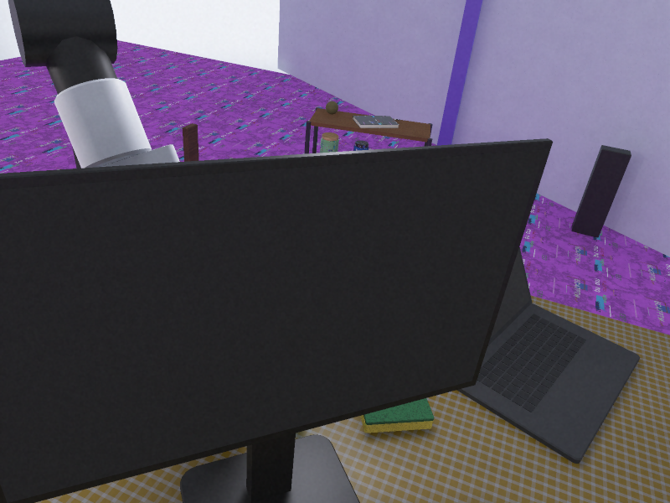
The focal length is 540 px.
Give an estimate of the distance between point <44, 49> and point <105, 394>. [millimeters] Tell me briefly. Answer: About 340 mm.
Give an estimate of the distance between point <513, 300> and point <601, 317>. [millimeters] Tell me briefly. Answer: About 219 mm.
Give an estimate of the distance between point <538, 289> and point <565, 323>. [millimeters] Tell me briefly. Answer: About 1561 mm.
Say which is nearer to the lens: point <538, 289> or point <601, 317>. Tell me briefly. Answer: It looks like point <601, 317> is nearer.
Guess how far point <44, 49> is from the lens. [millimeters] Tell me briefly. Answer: I'd estimate 523 mm.
